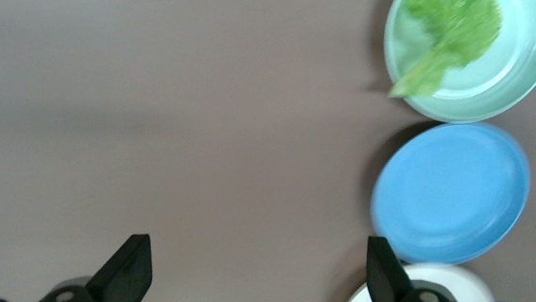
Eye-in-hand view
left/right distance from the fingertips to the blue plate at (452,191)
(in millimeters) 233 mm to the right
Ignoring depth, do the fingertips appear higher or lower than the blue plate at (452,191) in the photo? Lower
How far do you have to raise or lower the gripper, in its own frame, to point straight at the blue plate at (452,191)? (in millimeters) 62 mm down
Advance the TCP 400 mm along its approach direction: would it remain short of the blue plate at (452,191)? No
